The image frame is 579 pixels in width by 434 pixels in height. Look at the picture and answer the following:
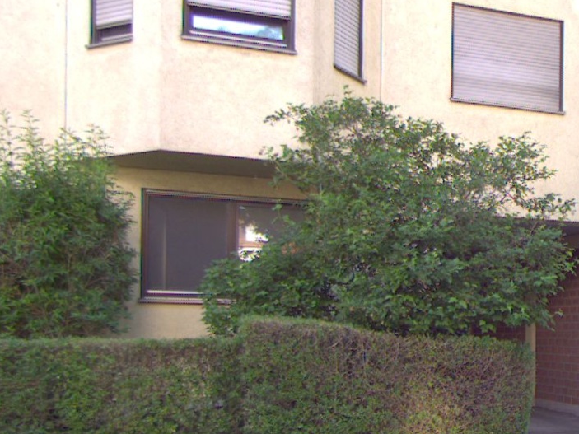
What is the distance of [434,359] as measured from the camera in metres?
7.20

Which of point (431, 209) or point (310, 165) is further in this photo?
point (310, 165)

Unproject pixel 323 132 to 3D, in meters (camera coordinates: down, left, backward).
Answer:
(-0.81, -0.36, -8.39)

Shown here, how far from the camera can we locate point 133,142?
9.64m

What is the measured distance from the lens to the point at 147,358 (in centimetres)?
713

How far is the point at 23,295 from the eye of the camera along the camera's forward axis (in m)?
8.10

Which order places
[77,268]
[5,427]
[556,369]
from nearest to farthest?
[5,427] → [77,268] → [556,369]

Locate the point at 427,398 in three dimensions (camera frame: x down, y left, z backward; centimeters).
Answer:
(155, -121, -712)

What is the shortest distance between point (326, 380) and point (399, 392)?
64 cm

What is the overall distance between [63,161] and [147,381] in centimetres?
268

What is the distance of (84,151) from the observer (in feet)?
29.1

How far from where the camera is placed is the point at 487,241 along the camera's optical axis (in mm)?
7485

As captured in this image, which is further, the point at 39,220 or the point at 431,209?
the point at 39,220

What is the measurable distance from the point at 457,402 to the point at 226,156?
404 centimetres

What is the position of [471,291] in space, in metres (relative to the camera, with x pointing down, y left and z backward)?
(0.64, -1.65, -7.34)

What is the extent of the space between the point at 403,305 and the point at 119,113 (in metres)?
4.06

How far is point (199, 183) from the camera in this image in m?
10.5

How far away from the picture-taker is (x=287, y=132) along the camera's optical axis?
9709 mm

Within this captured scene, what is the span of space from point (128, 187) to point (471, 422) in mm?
5162

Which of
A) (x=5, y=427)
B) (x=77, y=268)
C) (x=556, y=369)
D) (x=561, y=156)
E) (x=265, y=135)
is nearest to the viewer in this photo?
(x=5, y=427)

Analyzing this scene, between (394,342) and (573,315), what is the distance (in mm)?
6872

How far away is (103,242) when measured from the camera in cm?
998

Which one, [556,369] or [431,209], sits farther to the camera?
[556,369]
